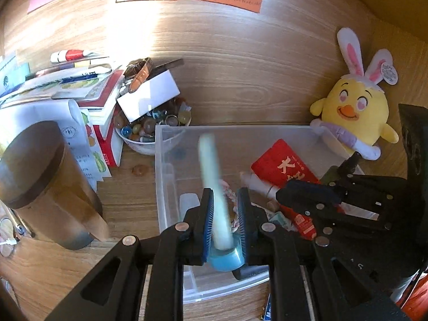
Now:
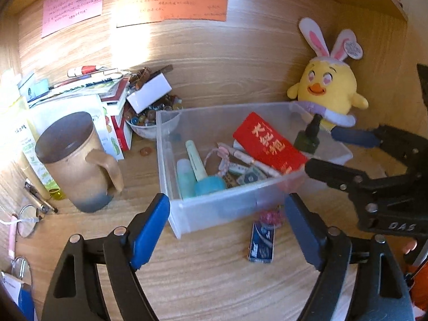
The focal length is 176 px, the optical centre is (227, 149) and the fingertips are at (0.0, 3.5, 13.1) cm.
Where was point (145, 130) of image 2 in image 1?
[140, 146]
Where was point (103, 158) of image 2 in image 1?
[76, 204]
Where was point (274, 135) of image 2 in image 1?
[305, 174]
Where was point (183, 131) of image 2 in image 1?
[190, 148]
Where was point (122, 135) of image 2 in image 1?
[109, 149]
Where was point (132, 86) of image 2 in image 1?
[127, 83]
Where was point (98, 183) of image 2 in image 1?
[75, 226]
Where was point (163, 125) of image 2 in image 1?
[165, 143]
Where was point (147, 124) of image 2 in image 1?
[142, 139]
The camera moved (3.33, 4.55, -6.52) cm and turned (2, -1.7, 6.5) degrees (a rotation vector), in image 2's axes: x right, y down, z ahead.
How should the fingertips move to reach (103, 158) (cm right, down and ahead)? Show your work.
In image 1: (76, 204)
Lens distortion: too large to triangulate
Estimated depth ≈ 14.8 cm
Right of the camera ≈ -12.8 cm
Down from the camera ≈ 0.9 cm
Offset = (right, down, depth) − fingertips = (-12.8, 0.9, 14.8) − (0.0, 3.5, 13.1) = (-12.8, -2.6, 1.7) cm
Would the fingertips close on that exact spot? no
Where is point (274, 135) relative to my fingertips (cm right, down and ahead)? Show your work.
In image 1: (305, 174)
Lens distortion: too large to triangulate
Estimated depth ≈ 25.2 cm
Right of the camera ≈ 6.9 cm
Down from the camera ≈ -2.1 cm
Offset = (right, down, depth) − fingertips = (6.9, -2.1, 25.2) − (0.0, 3.5, 13.1) = (6.9, -5.6, 12.1) cm
Would the fingertips close on that exact spot? no
